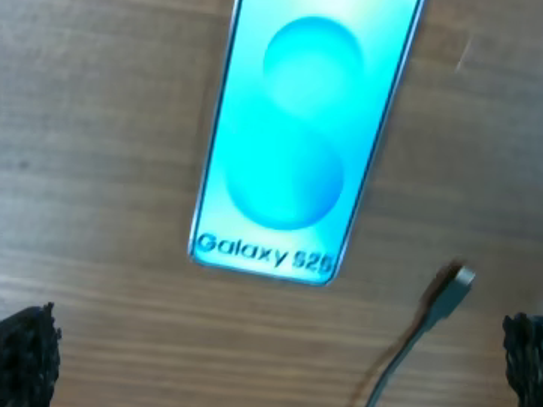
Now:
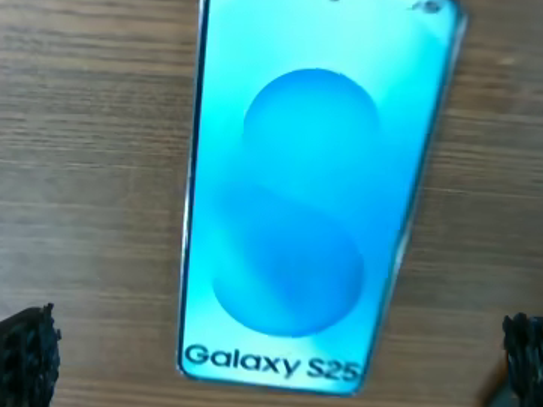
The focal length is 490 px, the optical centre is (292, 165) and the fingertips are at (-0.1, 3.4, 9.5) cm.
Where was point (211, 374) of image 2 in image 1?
[216, 261]
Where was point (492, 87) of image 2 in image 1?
[443, 46]
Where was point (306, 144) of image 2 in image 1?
[308, 75]
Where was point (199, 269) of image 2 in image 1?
[218, 167]
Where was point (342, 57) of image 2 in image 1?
[340, 11]
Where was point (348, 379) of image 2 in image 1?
[323, 270]
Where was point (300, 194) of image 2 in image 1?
[302, 114]
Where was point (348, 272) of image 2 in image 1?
[330, 181]
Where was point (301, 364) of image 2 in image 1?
[288, 255]
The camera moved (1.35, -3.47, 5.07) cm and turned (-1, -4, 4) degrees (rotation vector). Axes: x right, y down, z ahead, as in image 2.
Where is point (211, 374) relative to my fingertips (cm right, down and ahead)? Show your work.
In image 1: (216, 261)
Lens distortion: small
With the camera's turn undone = (216, 261) rotated by (1, 4, -4) degrees = (257, 255)
Disparity in y = 255 - 374 = -119 px
Pixels from centre = 255 - 165 = 90 px
Depth = (focal length · move down - pixels from centre · move ahead) / disparity = (490 · (-3.47) - 90 · 5.07) / (-119) = (-1700.3 - 456.3) / (-119) = -2156.6 / (-119) = 18.1 cm
Right of the camera = (x - centre x) · depth / focal length = (211 - 292) · 18.1 / 490 = -3.0 cm
Down from the camera = (y - centre y) · depth / focal length = (374 - 165) · 18.1 / 490 = 7.7 cm
Offset = (right, down, depth) - fingertips = (-3.0, 7.7, 18.1) - (-0.1, 3.4, 9.5) = (-2.9, 4.3, 8.6) cm
Between the fingers? no
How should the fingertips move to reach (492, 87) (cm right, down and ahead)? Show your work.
In image 1: (443, 46)
Lens distortion: small
With the camera's turn undone = (443, 46) rotated by (1, 4, -4) degrees = (473, 22)
Disparity in y = 22 - 87 = -65 px
Pixels from centre = 22 - 165 = -143 px
Depth = (focal length · move down - pixels from centre · move ahead) / disparity = (490 · (-3.47) - (-143) · 5.07) / (-65) = (-1700.3 - (-725.01)) / (-65) = -975.29 / (-65) = 15.0 cm
Right of the camera = (x - centre x) · depth / focal length = (492 - 292) · 15.0 / 490 = 6.1 cm
Down from the camera = (y - centre y) · depth / focal length = (87 - 165) · 15.0 / 490 = -2.4 cm
Offset = (right, down, depth) - fingertips = (6.1, -2.4, 15.0) - (-0.1, 3.4, 9.5) = (6.2, -5.8, 5.5) cm
Between the fingers? no
